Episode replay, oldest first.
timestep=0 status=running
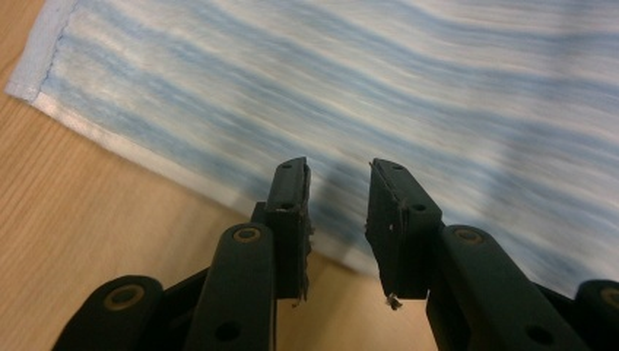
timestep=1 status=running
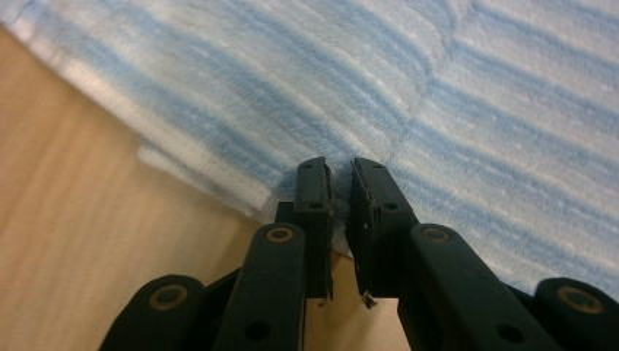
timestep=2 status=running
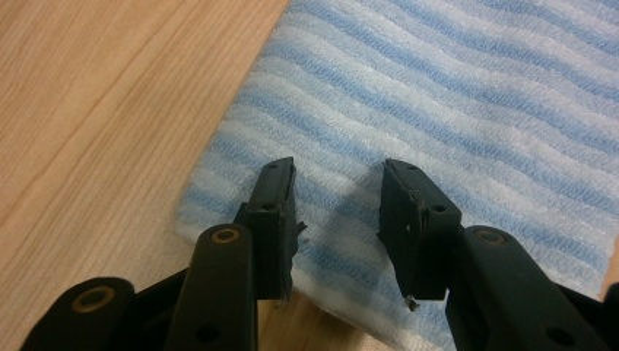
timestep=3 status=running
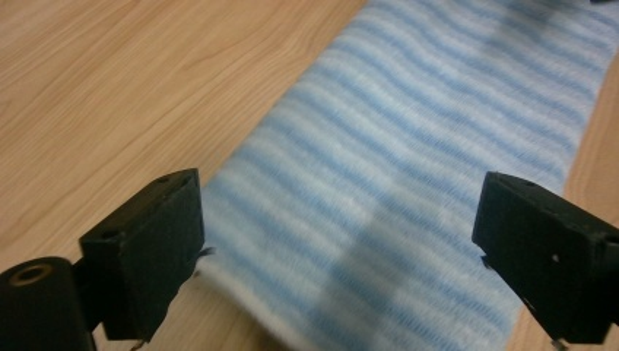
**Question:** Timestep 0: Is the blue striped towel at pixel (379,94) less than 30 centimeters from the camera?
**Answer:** Yep.

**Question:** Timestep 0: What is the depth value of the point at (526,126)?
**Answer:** 13.2 centimeters.

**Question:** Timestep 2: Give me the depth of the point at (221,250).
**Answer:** 6.6 centimeters.

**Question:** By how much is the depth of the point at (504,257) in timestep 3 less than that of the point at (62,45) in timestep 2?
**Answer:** 4.3 centimeters.

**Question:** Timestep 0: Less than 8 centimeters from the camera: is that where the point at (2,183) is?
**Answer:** Nope.

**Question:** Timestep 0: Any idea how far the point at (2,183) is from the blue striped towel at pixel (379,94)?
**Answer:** 16.3 centimeters.

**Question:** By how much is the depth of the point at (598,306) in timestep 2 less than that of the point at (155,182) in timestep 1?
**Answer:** 5.8 centimeters.

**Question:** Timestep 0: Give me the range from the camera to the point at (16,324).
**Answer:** 12.7 centimeters.

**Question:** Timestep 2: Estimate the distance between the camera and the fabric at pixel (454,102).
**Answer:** 13.0 centimeters.

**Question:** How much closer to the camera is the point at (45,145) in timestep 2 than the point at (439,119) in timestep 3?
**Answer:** 5.3 centimeters.

